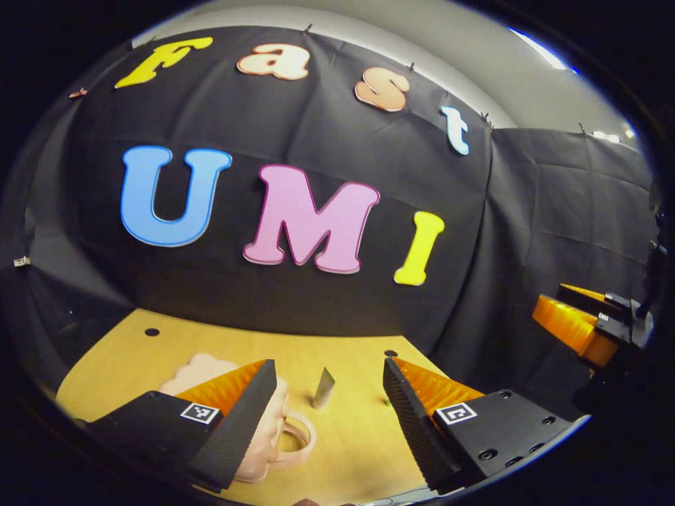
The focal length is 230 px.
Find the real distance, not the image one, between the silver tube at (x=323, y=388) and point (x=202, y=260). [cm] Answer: 51.2 cm
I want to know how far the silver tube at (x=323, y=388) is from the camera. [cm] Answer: 41.8 cm
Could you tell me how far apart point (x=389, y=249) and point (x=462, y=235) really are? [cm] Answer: 35.2 cm
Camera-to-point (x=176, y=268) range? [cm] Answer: 56.1 cm
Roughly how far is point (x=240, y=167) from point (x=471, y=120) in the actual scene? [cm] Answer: 100.7 cm
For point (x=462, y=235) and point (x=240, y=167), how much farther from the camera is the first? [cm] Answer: 28.7 cm
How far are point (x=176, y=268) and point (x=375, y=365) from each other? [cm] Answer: 73.0 cm
